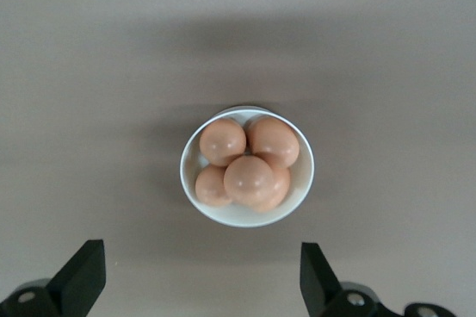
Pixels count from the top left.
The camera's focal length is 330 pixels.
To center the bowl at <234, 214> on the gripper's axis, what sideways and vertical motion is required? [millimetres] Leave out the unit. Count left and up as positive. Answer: -19, -44
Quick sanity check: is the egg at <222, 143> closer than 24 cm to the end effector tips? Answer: Yep.
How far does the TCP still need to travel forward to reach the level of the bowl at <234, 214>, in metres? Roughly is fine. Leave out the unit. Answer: 0.16
